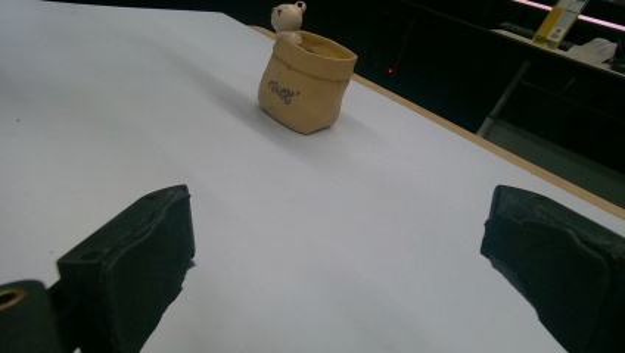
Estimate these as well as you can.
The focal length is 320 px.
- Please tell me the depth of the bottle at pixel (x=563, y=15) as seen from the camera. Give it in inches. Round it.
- The bottle at pixel (x=563, y=15) sits about 40 inches away.
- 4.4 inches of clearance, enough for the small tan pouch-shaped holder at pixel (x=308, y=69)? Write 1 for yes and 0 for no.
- 1
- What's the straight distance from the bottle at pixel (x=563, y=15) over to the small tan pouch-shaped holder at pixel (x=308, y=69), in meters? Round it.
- I'd say 1.19 meters.
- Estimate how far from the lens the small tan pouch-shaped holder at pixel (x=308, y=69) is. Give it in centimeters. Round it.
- The camera is 27 centimeters from the small tan pouch-shaped holder at pixel (x=308, y=69).
